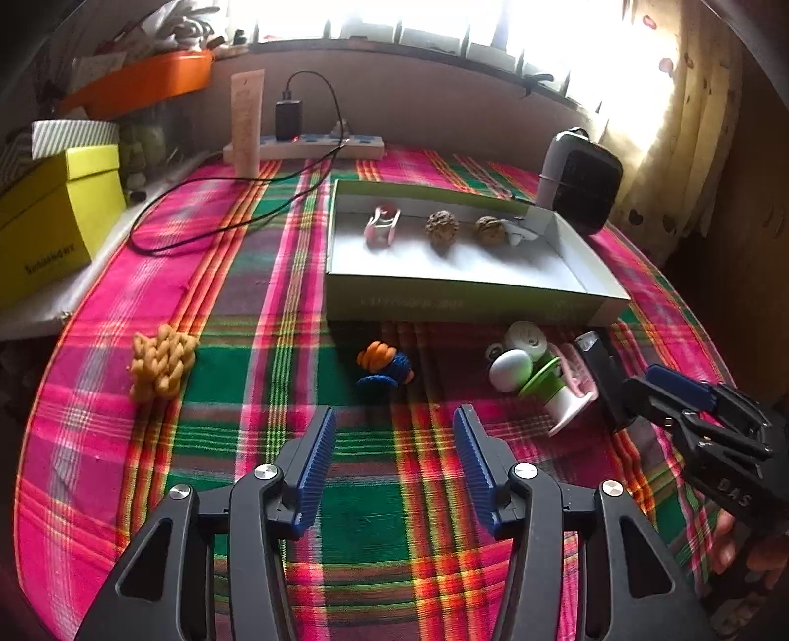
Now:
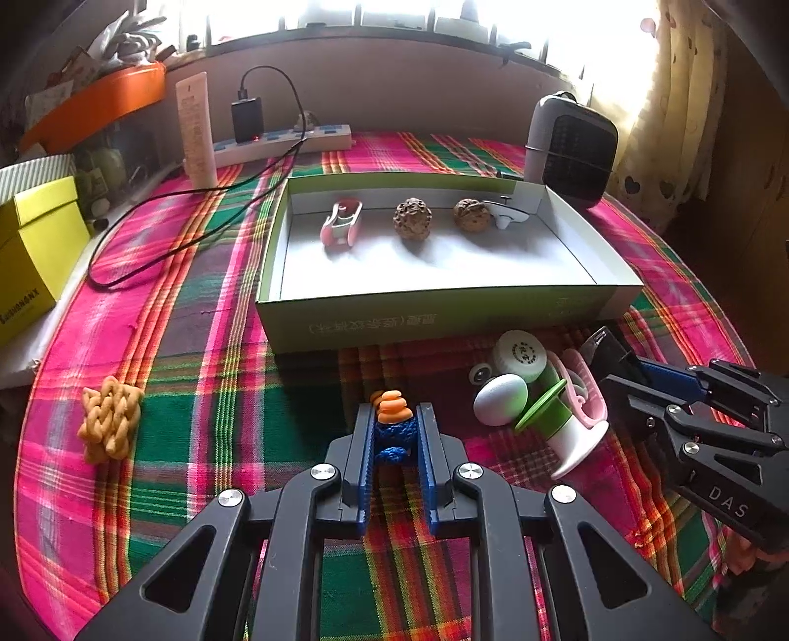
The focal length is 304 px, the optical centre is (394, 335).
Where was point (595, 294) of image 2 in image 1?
[588, 301]
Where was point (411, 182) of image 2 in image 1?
[441, 197]
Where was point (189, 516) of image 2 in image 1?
[239, 450]
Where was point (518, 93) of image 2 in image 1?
[537, 123]
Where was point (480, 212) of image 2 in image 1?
[497, 228]
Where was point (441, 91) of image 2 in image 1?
[466, 115]
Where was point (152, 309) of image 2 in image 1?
[204, 275]
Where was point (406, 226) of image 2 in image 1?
[437, 233]
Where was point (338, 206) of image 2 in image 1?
[380, 209]
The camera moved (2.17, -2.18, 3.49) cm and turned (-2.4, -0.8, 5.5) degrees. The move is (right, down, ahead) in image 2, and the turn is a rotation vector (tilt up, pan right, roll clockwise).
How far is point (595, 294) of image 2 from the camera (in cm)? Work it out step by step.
In image 1: (588, 301)
Lens distortion: too large to triangulate
Estimated depth ≈ 15.3 cm
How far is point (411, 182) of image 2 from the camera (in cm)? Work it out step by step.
In image 1: (441, 197)
Lens distortion: too large to triangulate
Estimated depth ≈ 22.9 cm
